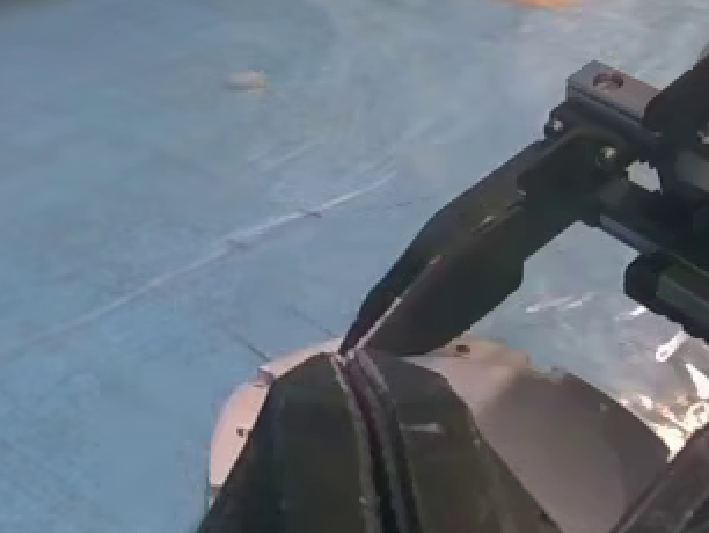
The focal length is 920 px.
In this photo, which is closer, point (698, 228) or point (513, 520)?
point (513, 520)

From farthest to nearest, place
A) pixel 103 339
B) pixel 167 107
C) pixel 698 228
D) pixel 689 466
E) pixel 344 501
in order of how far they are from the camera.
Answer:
pixel 167 107
pixel 103 339
pixel 698 228
pixel 689 466
pixel 344 501

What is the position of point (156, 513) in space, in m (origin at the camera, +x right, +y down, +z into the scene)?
(-0.044, 0.055, 0.197)

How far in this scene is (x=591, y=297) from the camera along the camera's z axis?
304 mm

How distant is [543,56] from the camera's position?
52.9 cm

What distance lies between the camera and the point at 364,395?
8.4cm

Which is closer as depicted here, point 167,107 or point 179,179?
point 179,179

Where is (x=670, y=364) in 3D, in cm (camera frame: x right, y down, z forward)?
(9.2, 2.9, 27.7)

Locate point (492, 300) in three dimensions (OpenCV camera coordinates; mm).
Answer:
(28, 7, 190)

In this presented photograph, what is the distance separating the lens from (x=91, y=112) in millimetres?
396

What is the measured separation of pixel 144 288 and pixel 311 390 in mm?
205

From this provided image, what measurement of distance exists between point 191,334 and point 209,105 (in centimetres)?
18.2

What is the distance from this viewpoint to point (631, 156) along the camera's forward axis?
0.191m

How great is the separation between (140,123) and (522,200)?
243 mm

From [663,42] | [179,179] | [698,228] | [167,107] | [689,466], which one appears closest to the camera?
[689,466]

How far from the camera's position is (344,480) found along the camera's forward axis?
2.83 inches

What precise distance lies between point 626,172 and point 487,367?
1.93 inches

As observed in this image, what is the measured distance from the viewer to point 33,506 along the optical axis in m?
0.193

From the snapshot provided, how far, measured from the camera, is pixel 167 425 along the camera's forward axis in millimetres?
223

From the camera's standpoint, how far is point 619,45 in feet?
1.853

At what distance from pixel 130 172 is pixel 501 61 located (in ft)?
0.816

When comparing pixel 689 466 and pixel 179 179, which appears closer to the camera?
pixel 689 466

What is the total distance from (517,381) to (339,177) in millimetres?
187
